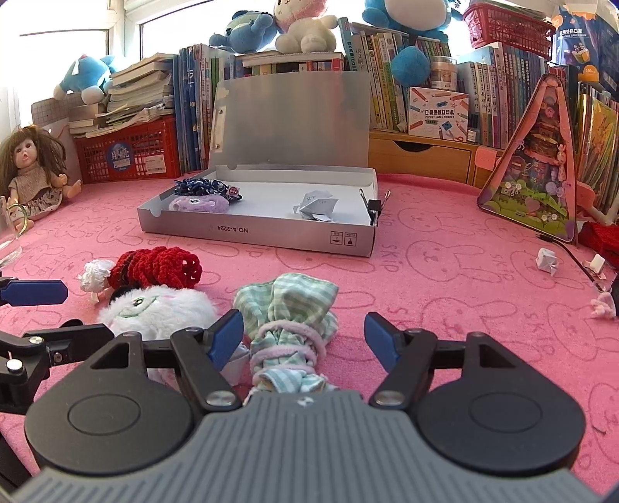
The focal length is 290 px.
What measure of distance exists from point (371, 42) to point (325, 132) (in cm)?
23.2

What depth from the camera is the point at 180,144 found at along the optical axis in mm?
571

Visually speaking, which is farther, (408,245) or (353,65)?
(353,65)

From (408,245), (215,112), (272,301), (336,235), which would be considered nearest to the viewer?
(272,301)

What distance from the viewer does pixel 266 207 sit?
404 millimetres

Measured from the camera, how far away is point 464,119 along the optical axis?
0.447m

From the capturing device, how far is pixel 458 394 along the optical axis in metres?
0.053

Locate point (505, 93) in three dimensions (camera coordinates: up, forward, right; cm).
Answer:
(30.8, 41.4, 39.7)

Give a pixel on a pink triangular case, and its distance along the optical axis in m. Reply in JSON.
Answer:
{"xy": [537, 162], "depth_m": 0.321}

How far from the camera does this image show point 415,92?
1.486 feet

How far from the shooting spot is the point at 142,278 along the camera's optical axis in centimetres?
19.6

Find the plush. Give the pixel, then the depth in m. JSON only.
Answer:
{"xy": [158, 308], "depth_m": 0.140}

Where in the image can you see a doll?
[30, 174]

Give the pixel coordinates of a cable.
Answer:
(575, 260)

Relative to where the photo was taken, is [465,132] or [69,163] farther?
[69,163]

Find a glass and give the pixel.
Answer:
(8, 236)

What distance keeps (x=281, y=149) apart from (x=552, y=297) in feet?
1.641

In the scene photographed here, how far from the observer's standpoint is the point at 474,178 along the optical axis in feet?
1.581

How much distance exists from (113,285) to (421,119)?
54.0 centimetres

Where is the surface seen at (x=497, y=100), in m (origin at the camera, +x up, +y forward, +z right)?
(0.289, 0.422, 0.377)

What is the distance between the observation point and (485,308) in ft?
0.711

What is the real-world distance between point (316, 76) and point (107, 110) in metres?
0.528
